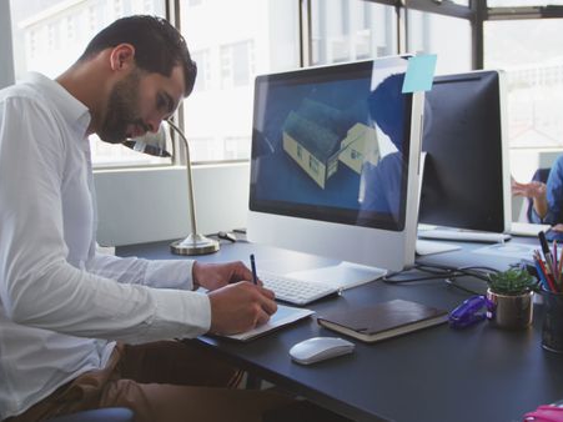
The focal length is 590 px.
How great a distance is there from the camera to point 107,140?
3.89 feet

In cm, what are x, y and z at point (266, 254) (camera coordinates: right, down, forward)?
(-4, 13, 171)

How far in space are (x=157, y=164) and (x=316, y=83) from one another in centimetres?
90

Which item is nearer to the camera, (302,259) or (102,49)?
(102,49)

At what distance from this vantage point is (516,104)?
3.88m

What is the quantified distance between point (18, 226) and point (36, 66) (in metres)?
1.24

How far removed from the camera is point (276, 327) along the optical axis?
0.98 m

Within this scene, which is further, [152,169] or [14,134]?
[152,169]

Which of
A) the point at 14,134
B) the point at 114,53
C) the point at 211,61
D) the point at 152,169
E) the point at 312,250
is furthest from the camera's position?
the point at 211,61

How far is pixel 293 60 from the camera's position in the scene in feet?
8.69

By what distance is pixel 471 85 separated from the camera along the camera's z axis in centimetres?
147

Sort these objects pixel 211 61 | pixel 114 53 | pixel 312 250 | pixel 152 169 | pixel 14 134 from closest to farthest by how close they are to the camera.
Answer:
pixel 14 134 → pixel 114 53 → pixel 312 250 → pixel 152 169 → pixel 211 61

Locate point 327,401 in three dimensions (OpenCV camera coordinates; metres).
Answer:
(0.06, 0.23, 0.72)

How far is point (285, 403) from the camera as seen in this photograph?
978 mm

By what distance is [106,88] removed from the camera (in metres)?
1.10

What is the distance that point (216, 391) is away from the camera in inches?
40.2

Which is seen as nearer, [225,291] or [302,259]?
[225,291]

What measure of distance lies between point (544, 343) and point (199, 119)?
1.71 m

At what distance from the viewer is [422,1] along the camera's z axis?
10.6 feet

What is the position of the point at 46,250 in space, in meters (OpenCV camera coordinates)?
(-0.33, 0.06, 0.83)

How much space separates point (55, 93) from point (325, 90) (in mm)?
623

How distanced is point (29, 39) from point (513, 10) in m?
2.96

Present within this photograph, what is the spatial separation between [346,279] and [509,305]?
1.48 ft
